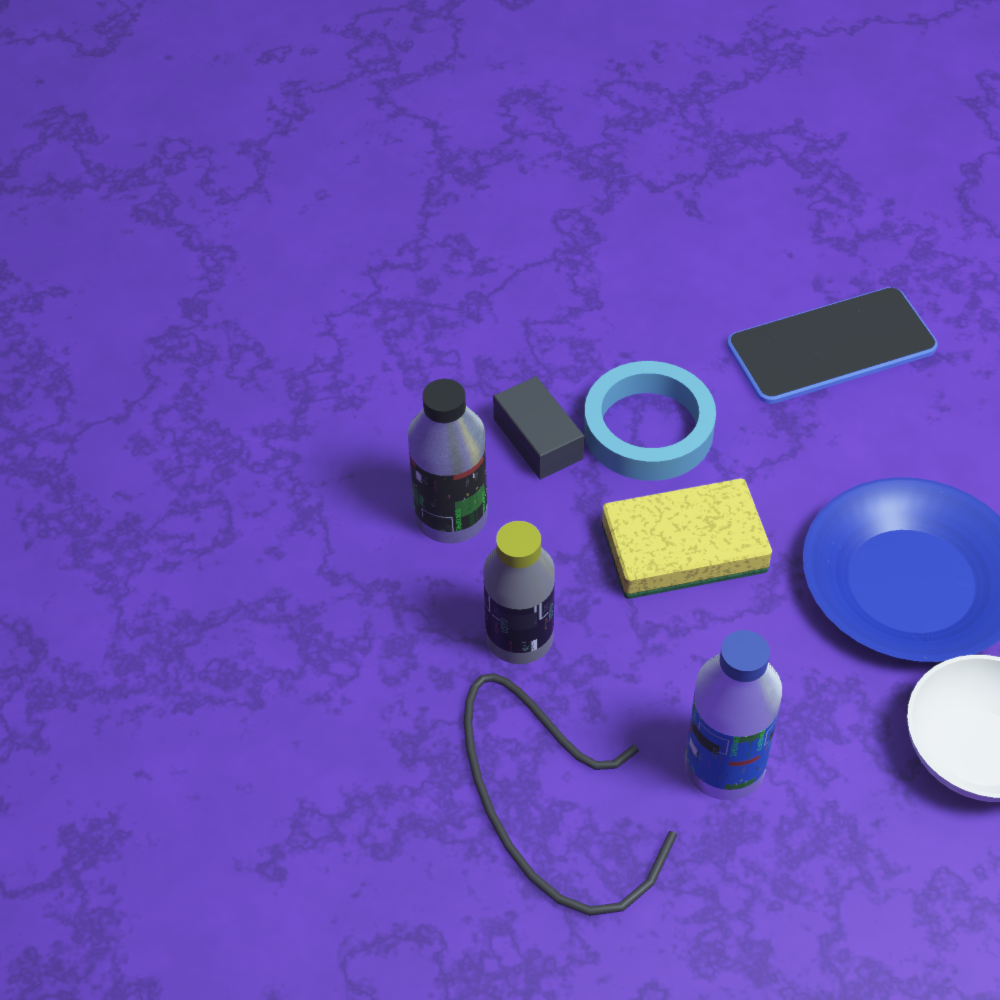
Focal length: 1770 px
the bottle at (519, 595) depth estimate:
3.9 feet.
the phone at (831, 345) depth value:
4.7 feet.
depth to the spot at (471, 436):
4.1 feet.
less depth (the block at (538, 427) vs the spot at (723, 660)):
The spot at (723, 660).
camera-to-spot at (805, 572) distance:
4.2 feet.
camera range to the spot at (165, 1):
5.7 feet.
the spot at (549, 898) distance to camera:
3.8 feet.
